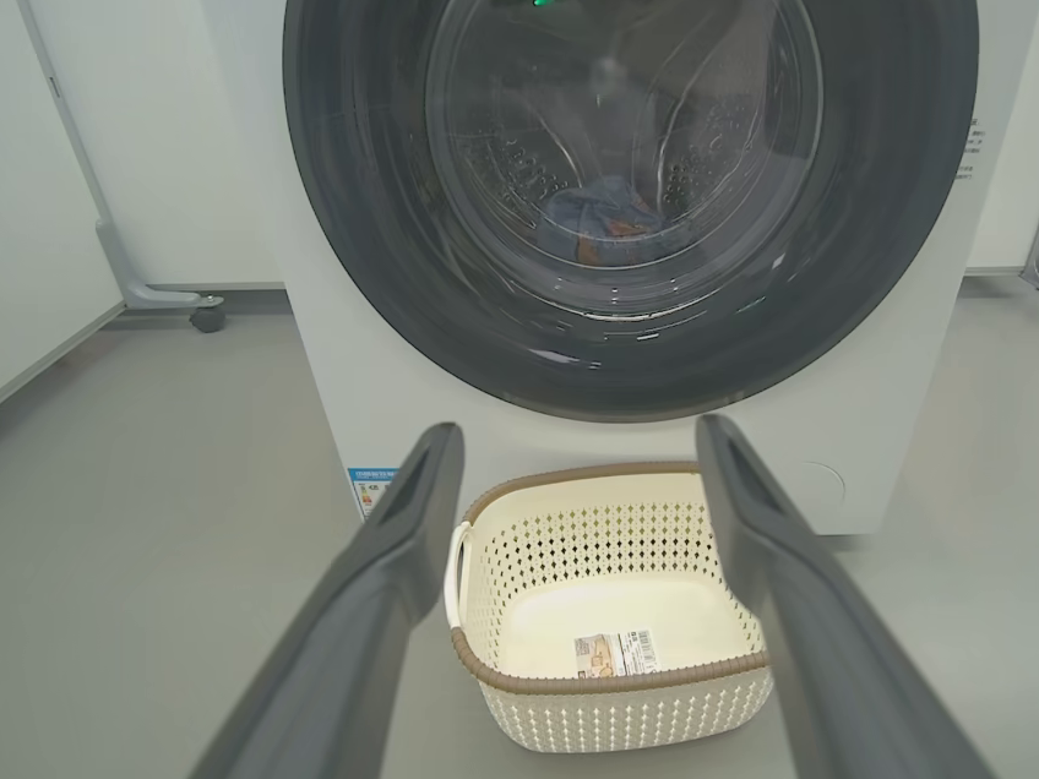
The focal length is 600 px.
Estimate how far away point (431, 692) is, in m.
0.523
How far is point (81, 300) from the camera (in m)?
1.006
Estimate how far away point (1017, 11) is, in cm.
40.9
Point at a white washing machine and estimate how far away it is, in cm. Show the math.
Location: (612, 113)
Opposite edges: (267, 215), (978, 215)
Size in the image = 978 − 267 = 711 px
Physical size ≈ 55.6 cm
Depth = focal length × physical size ÷ size in the image = 600 × 55.6 ÷ 711 = 46.9 cm
